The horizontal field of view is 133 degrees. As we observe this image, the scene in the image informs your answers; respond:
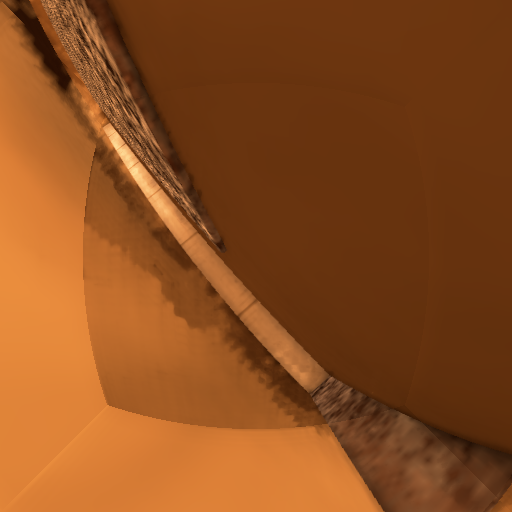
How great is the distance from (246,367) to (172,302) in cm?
17.1

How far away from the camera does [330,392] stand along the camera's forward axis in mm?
747

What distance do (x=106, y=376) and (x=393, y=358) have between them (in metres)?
0.24

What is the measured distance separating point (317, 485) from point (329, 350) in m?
0.36

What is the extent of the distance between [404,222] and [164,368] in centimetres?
15.6

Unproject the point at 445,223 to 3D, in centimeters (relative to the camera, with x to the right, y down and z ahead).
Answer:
(7.1, -1.2, 6.1)

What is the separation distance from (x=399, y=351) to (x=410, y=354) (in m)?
0.02

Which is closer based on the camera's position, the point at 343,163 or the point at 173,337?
the point at 343,163

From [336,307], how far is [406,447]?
0.30 metres

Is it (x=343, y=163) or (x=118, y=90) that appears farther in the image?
(x=118, y=90)

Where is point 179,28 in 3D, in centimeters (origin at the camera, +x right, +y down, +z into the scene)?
(-5.0, -14.8, 8.2)

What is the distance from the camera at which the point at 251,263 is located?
0.49 m

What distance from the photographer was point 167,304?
9.21 inches

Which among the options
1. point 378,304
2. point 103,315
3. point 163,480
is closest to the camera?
point 163,480

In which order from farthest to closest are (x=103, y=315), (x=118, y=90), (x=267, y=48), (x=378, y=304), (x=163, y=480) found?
(x=118, y=90) → (x=378, y=304) → (x=103, y=315) → (x=267, y=48) → (x=163, y=480)

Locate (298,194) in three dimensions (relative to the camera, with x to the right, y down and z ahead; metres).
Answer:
(0.028, -0.040, 0.139)

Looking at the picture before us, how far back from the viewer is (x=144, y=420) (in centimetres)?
6.7

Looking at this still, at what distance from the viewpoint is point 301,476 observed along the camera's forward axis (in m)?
0.12

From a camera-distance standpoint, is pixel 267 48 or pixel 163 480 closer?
pixel 163 480

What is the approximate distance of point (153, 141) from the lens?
31.9 cm

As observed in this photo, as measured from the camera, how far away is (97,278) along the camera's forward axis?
12.3 cm

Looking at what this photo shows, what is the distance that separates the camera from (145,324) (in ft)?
0.48

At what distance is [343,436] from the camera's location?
38.2 centimetres
